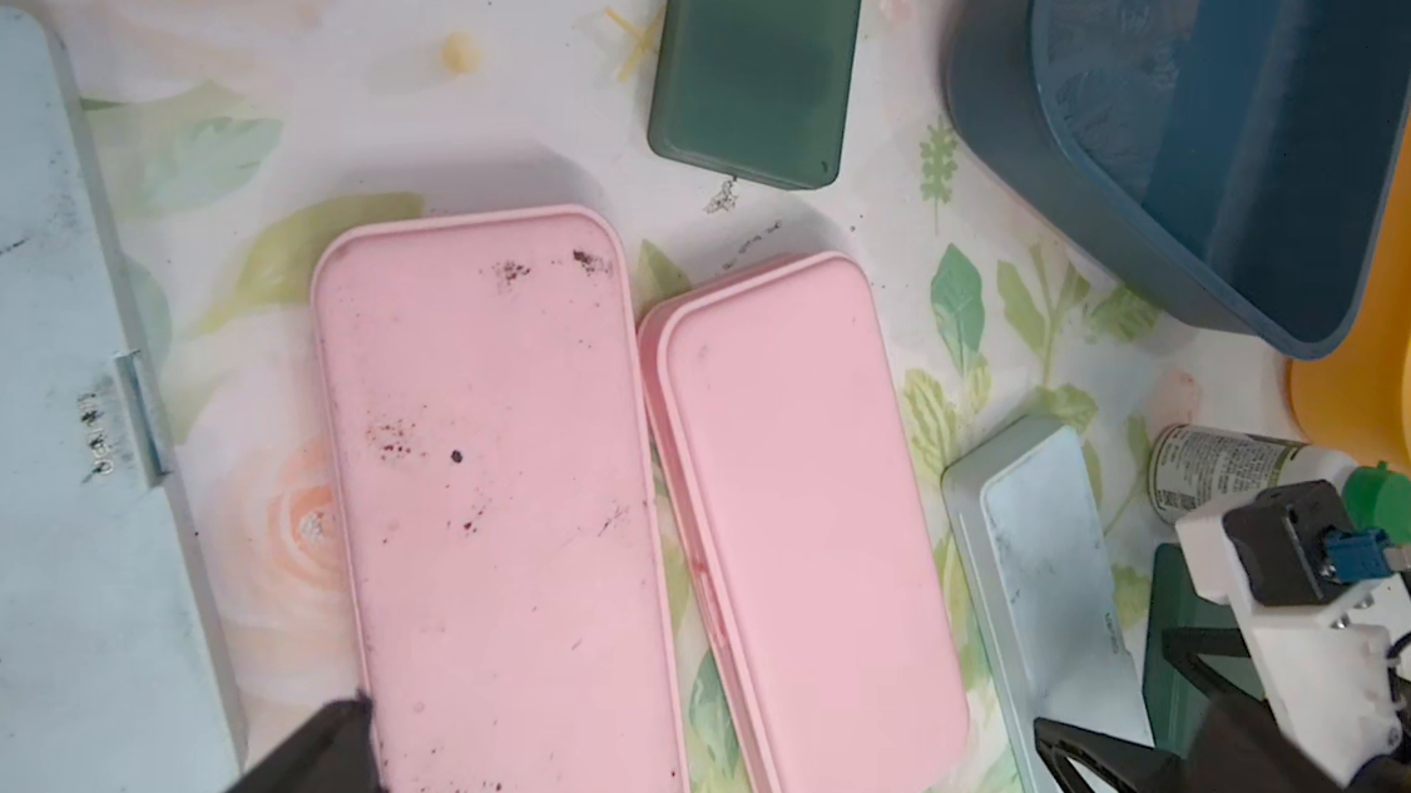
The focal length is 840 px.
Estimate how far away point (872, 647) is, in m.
0.304
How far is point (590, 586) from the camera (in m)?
0.252
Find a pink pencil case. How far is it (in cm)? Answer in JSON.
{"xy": [765, 352], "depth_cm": 28.3}
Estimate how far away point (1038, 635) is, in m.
0.359
